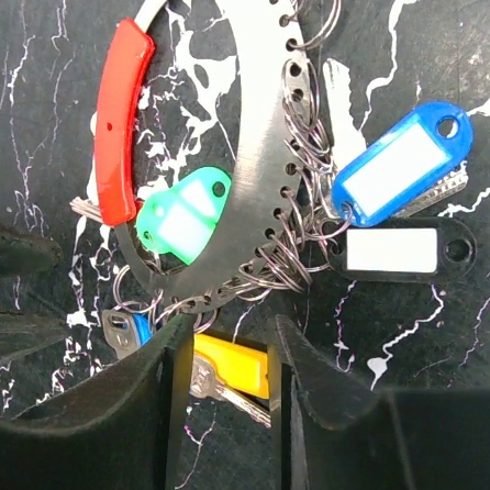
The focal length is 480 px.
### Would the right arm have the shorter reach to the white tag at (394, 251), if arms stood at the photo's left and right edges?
Yes

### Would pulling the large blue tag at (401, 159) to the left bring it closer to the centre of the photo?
Yes

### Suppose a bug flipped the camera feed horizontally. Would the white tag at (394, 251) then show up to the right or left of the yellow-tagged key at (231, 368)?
Left

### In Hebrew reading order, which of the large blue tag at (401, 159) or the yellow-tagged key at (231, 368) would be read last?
The yellow-tagged key

